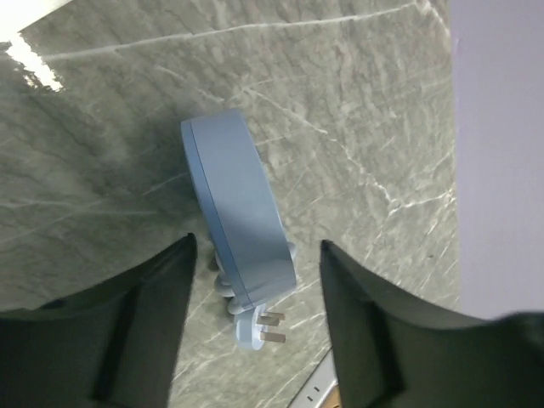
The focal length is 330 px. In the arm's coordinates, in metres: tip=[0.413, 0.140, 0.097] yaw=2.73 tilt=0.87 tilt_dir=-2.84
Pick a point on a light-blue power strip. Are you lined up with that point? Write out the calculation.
Light-blue power strip: at (238, 221)
Spot straight below the gripper: (257, 245)
Error right in the picture ≈ -0.015 m
Error up in the picture ≈ 0.019 m
Picture right, in the arm's axes = (cos(yaw), sin(yaw)) = (cos(2.73), sin(2.73)) = (-0.916, 0.400)
Picture up, in the arm's axes = (-sin(yaw), cos(yaw)) = (-0.400, -0.916)
Move = error right × picture right + error up × picture up = -0.015 × (-0.916, 0.400) + 0.019 × (-0.400, -0.916) = (0.006, -0.023) m
New position = tip + move = (0.413, 0.140) + (0.006, -0.023) = (0.419, 0.117) m
Length of the move = √(0.006² + (-0.023)²) = 0.024 m
Lined up (within 0.02 m)? 0.024 ≥ 0.02, so no
